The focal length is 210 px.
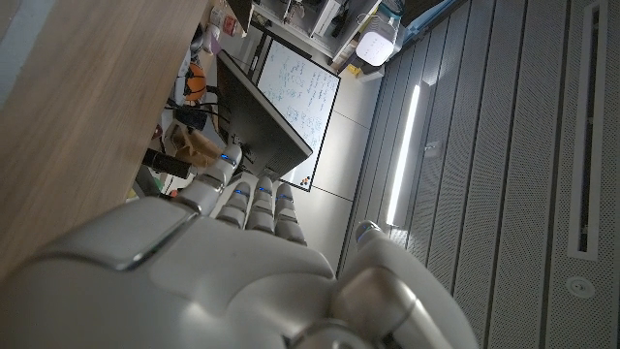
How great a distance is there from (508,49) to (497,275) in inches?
51.81

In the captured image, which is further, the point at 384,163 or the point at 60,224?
the point at 384,163

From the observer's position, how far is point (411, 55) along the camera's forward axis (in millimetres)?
2304

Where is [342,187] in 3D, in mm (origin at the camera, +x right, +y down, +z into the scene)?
(422, 83, 2470)

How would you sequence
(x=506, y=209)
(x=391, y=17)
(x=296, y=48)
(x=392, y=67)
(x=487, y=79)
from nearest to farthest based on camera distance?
(x=506, y=209) < (x=487, y=79) < (x=391, y=17) < (x=296, y=48) < (x=392, y=67)

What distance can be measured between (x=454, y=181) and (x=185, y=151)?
172.7cm

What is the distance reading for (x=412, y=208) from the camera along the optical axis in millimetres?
1744

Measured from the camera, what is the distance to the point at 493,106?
1.39m

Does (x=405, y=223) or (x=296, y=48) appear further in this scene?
(x=296, y=48)

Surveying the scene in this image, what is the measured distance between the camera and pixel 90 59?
19.8 cm

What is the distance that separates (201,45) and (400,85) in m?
2.12

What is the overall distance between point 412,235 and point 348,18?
195.0 centimetres

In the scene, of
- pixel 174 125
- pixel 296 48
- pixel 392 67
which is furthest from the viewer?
pixel 392 67

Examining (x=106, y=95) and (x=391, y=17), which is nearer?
(x=106, y=95)

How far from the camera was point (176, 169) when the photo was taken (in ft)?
1.51

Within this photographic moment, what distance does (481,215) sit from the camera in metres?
1.27

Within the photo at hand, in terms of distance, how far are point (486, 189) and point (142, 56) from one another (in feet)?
5.42

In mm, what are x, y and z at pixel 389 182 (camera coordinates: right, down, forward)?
(798, 26, 2036)

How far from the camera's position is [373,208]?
214.6 cm

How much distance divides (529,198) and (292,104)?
178.3cm

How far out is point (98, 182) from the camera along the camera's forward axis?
0.886ft

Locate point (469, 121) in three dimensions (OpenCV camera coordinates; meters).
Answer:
(1.150, -0.377, 1.510)

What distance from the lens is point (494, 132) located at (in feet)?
4.39
